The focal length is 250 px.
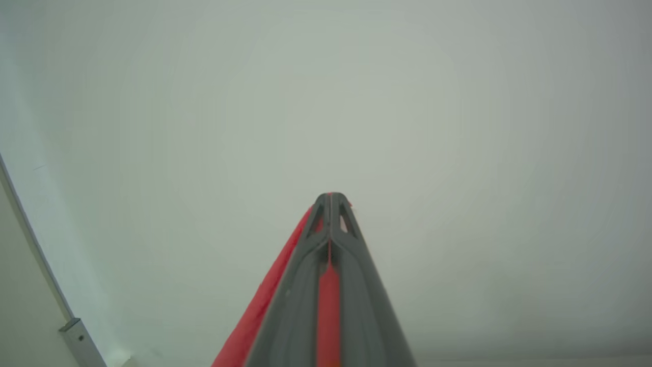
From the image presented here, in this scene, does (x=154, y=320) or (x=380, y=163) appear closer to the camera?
(x=380, y=163)

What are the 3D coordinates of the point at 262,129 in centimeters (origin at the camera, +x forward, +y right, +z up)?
(48.6, -12.9, 13.0)

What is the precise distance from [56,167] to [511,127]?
100.5cm

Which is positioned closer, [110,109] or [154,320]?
[110,109]

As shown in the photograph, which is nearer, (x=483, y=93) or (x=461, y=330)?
(x=483, y=93)

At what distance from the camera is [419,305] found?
52.3 cm

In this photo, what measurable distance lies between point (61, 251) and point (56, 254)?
0.012m

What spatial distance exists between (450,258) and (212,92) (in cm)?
57.9

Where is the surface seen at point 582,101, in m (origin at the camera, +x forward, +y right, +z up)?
(0.397, 0.432, 0.160)

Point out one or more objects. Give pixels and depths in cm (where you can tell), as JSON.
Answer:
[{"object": "beige panel", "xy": [20, 306]}, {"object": "slanted metal strip", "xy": [76, 331], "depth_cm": 57.1}, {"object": "plain pale wall", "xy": [356, 102], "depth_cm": 45.1}, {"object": "garment", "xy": [256, 306]}]

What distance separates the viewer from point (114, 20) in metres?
0.475

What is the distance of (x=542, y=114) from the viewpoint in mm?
412

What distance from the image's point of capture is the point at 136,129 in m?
0.523

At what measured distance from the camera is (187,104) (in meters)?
0.495

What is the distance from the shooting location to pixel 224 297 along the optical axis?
58.4 centimetres

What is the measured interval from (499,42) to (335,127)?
304 mm

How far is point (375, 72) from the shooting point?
43.4cm

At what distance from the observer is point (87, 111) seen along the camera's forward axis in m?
0.532
